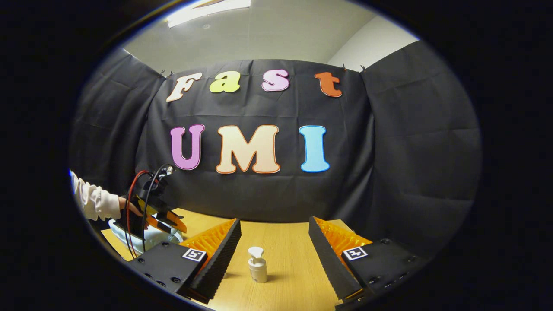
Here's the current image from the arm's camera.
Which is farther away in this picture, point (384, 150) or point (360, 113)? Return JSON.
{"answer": "point (360, 113)"}
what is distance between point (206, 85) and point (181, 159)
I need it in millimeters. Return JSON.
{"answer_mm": 802}
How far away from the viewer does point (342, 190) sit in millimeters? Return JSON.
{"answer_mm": 835}
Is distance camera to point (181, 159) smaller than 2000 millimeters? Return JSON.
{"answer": true}
